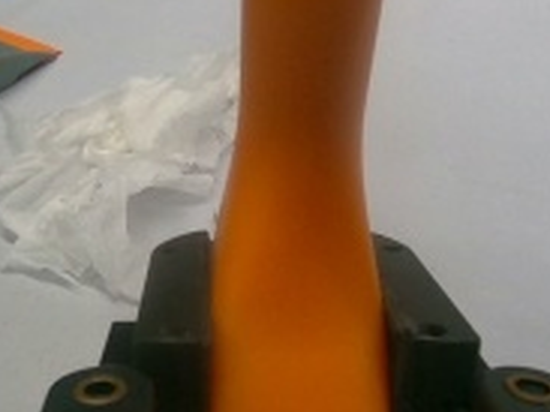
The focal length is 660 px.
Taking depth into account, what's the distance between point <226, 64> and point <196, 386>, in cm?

Around 31.2 centimeters, point to point.

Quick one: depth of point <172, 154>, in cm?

That's 29.9 centimeters.

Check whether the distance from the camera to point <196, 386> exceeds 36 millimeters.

Yes.

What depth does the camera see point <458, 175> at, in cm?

Point <458, 175> sits about 27.5 centimeters away.

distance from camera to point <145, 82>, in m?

That's 0.329 meters.

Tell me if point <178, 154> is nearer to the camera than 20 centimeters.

No.

